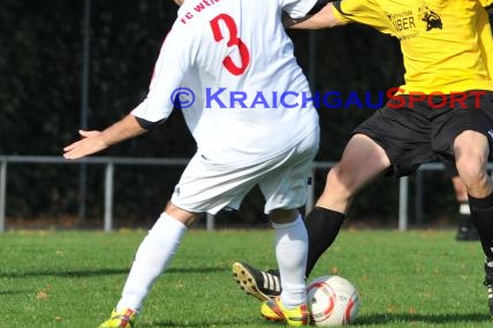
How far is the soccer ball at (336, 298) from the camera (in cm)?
1526.6
